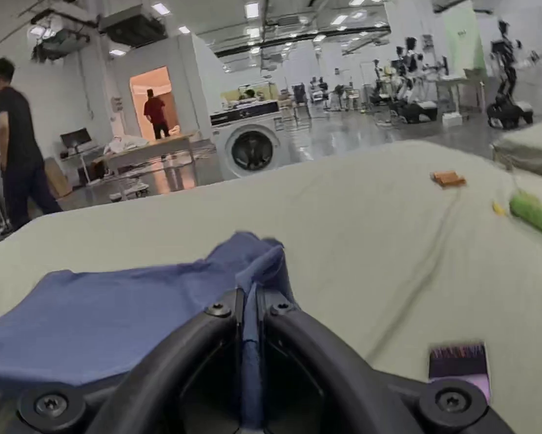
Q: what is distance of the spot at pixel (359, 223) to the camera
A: 60.1 centimeters or so.
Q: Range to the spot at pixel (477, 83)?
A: That's 376.5 centimeters.
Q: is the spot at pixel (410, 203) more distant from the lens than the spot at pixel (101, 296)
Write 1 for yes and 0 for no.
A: 1
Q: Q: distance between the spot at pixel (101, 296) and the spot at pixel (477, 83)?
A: Close to 584.6 centimeters.
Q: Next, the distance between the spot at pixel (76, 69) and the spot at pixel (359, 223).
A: ~780.2 centimeters
